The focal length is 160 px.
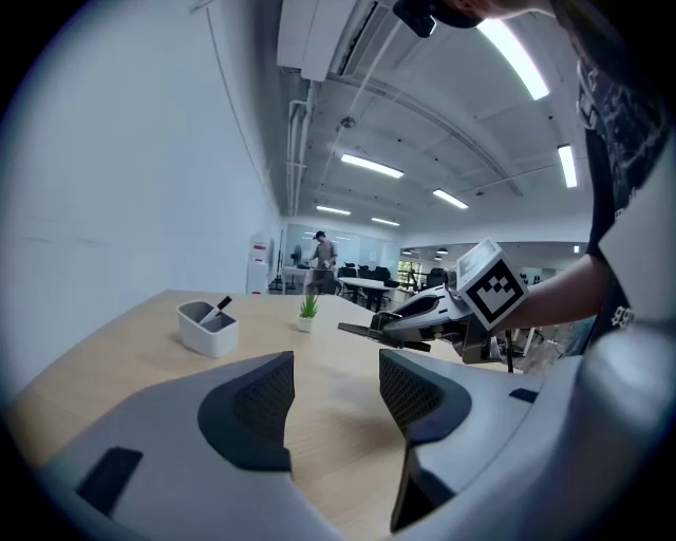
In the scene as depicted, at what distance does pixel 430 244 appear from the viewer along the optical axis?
4823 millimetres

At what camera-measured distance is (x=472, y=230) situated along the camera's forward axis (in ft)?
12.579

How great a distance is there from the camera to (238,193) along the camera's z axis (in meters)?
1.526

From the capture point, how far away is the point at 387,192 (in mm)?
4958

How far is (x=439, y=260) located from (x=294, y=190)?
5.110 m

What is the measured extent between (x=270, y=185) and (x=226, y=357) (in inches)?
147.12

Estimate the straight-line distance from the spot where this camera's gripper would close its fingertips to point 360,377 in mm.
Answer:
242

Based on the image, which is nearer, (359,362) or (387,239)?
(359,362)

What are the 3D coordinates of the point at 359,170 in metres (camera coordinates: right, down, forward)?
(0.650, -2.914, 4.057)

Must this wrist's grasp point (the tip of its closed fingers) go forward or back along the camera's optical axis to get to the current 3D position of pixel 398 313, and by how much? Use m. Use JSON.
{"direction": "forward", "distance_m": 0.146}

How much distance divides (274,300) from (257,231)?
7.810 feet

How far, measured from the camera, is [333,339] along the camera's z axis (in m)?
0.447

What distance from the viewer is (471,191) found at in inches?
138.24

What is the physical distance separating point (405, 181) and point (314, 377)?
17.277 feet

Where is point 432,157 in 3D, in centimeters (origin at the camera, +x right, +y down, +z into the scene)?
(222.7, -268.0, 290.4)

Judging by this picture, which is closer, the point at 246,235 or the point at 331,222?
the point at 246,235

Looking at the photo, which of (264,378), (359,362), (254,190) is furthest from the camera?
(254,190)

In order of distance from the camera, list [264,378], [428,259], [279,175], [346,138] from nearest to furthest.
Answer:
[264,378] < [346,138] < [279,175] < [428,259]

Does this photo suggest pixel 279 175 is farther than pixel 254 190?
Yes

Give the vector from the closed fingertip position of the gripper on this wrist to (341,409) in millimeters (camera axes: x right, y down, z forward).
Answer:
(0, 161, 94)

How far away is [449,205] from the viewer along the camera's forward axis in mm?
4489

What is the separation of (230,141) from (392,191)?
4.960 meters

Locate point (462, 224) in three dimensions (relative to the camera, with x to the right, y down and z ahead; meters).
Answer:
(3.895, -1.506, 4.099)

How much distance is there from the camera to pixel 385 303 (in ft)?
13.781

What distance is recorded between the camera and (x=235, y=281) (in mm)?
1794

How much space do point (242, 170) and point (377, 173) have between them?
3.799m

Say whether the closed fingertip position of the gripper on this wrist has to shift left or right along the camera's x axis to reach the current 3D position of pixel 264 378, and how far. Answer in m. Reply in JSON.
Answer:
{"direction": "left", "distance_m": 0.040}
